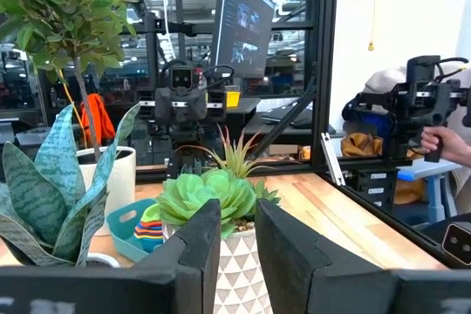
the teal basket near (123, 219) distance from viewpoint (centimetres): 47.5
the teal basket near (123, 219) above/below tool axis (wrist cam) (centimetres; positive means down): 20.0
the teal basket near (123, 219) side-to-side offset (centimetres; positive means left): 15.7
